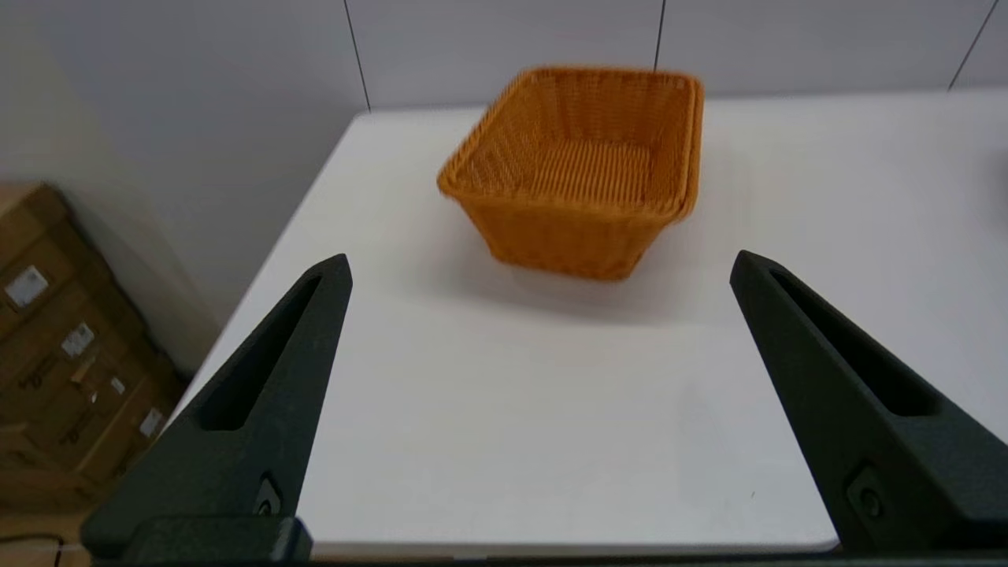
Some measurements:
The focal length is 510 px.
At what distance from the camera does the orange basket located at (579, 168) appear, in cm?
56.5 cm or so.
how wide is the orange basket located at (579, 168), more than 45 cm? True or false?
false
